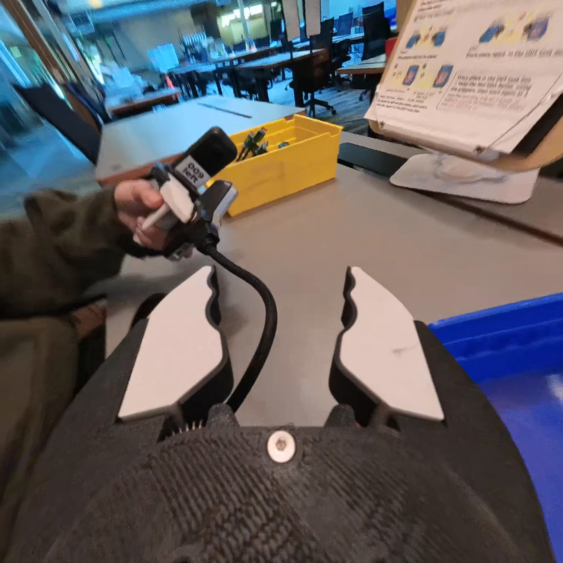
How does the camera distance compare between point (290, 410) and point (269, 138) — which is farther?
point (269, 138)

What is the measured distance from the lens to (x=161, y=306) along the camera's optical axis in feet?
0.309

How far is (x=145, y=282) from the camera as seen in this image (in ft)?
1.306

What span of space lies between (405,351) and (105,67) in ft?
22.405

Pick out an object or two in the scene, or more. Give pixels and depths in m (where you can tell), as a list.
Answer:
- black braided HDMI cable (268,317)
- plug (207,233): 0.211 m
- grey table (350,237): 0.397 m
- stand (472,76): 0.328 m
- switch (227,196): 0.217 m
- blue bin (502,350): 0.187 m

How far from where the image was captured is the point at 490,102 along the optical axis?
0.310 meters

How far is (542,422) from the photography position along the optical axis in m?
0.192

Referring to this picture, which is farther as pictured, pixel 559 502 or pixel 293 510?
pixel 559 502

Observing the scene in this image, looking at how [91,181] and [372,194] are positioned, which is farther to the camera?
[91,181]

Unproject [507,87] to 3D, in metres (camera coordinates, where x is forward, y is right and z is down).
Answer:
(0.297, 0.284, -0.244)

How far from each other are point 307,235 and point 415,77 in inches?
12.48

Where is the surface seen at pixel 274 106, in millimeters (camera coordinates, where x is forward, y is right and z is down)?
(1005, -28, -743)

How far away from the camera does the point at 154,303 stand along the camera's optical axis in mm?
360

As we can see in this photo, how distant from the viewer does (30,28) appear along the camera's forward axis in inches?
125.28

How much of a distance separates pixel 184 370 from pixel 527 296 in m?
0.372

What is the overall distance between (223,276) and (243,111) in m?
1.030

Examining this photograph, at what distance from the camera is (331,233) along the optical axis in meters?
0.413

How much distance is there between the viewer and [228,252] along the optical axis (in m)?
0.423
